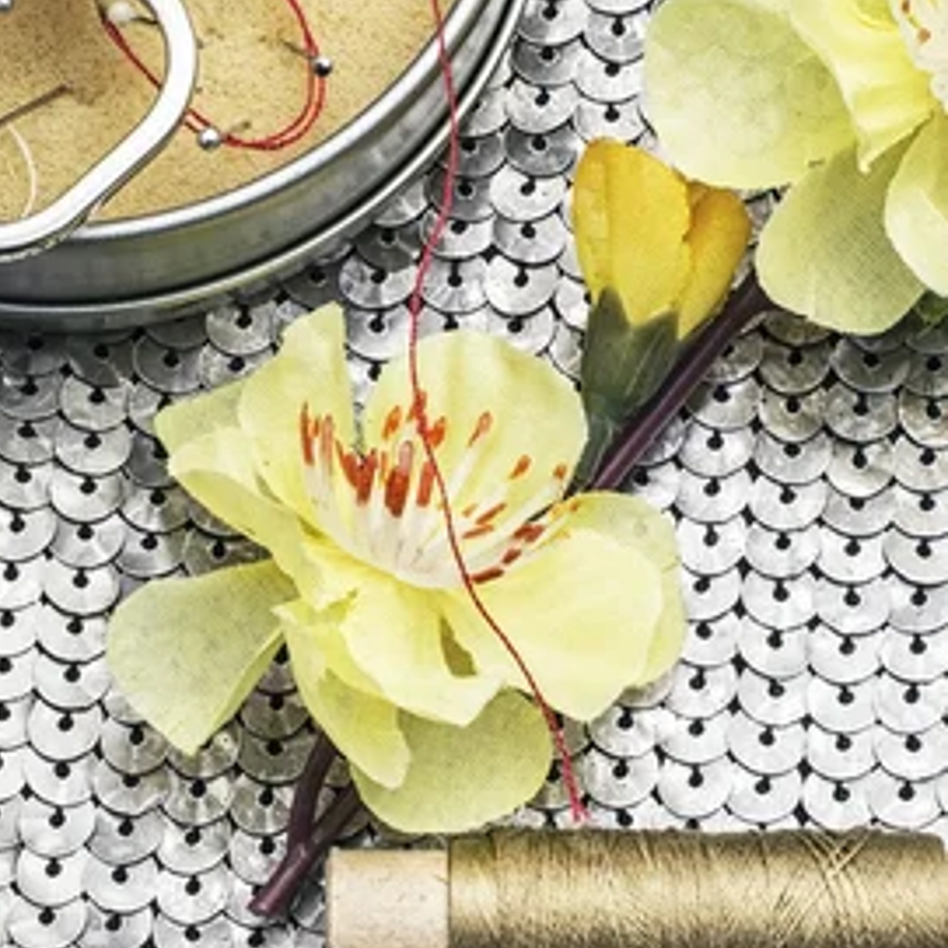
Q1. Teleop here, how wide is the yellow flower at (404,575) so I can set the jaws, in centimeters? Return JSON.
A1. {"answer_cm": 4.1}

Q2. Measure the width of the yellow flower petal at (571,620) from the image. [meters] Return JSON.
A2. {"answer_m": 0.016}

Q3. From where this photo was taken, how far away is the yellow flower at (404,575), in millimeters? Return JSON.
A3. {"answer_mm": 388}

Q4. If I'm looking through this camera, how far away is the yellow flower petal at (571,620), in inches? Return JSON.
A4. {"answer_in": 15.2}

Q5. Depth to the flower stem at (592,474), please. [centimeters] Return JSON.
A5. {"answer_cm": 39.9}

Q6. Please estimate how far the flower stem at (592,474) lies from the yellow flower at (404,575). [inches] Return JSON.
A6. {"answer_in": 0.8}

